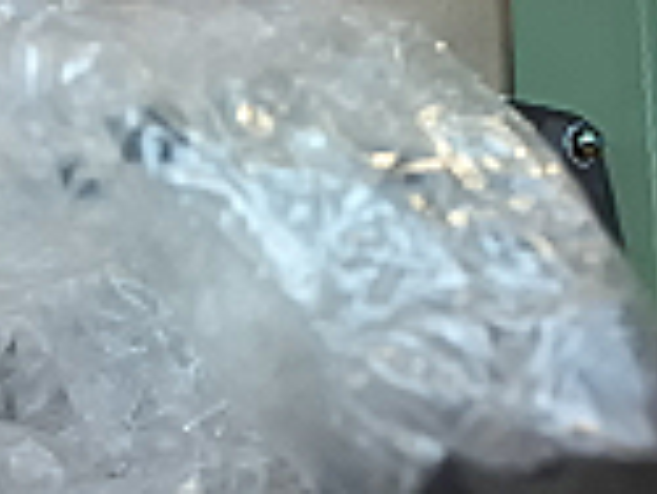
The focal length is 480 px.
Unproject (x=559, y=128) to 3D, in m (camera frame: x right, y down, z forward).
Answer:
(0.310, -0.160, 0.667)

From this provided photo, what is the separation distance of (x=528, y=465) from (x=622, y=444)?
0.69 inches

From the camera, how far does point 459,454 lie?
0.075 metres

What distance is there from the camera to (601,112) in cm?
76.8

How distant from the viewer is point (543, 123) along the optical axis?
0.662 meters

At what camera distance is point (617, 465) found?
0.212 feet

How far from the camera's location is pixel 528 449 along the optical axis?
0.073m

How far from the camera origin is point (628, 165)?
758 millimetres

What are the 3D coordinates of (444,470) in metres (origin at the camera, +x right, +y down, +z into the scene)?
(0.017, 0.034, 0.074)

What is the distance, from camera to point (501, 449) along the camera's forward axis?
2.89 inches

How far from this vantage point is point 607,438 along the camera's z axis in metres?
0.076

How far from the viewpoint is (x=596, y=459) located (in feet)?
0.230

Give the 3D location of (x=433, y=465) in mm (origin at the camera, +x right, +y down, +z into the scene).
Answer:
(16, 34, 75)
